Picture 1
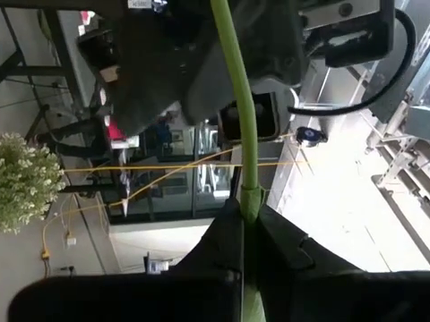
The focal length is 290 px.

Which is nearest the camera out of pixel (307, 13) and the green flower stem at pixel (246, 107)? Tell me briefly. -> Looks like the green flower stem at pixel (246, 107).
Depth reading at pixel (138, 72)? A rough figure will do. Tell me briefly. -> Depth: 130 mm.
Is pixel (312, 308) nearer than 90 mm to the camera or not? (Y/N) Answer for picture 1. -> Y
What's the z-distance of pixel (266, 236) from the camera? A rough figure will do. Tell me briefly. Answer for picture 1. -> It's 76 mm away.
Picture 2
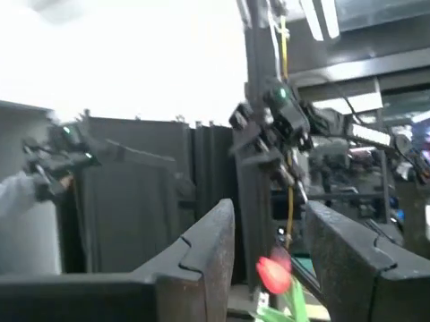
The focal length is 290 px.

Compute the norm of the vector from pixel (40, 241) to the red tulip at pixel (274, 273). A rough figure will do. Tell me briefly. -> Best guess: 3761 mm.
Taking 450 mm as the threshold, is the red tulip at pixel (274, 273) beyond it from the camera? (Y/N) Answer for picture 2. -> N
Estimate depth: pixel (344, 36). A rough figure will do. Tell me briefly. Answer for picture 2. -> Pixel (344, 36) sits about 3122 mm away.
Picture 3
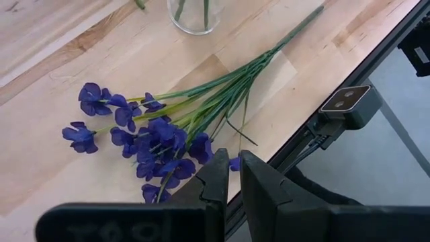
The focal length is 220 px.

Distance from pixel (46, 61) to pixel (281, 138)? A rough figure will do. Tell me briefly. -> Around 254 mm, point to point.
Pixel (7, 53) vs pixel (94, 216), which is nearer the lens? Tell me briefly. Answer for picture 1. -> pixel (7, 53)
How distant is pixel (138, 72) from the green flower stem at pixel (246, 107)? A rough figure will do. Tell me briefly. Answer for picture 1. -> 65 mm
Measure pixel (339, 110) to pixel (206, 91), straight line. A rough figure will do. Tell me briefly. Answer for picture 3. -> I'd say 144 mm.
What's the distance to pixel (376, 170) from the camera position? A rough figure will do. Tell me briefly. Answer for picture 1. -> Somewhere near 2475 mm.
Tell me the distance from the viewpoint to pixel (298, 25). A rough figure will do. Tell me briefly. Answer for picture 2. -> Looks like 3318 mm.
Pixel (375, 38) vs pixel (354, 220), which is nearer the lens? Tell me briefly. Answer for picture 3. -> Pixel (354, 220) is closer.
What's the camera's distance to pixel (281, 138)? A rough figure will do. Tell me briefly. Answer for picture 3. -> The camera is 258 mm from pixel (281, 138).
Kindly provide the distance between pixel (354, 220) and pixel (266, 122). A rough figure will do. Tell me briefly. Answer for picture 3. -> It comes to 224 mm.
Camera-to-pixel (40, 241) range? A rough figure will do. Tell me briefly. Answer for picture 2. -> I'd say 3433 mm.
